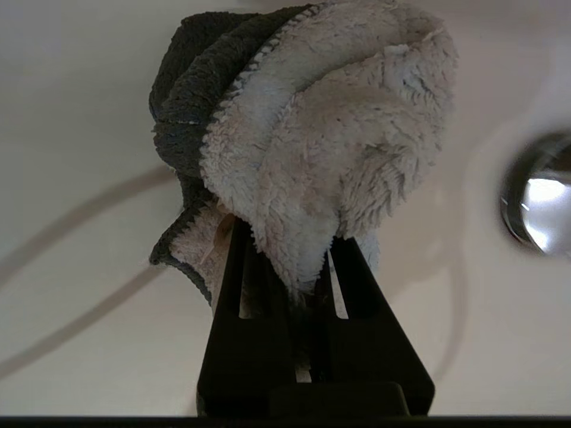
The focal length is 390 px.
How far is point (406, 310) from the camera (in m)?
0.222
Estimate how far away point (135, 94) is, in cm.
16.4
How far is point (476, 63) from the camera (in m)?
0.197
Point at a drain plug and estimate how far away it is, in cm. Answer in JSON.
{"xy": [566, 197], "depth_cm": 20.8}
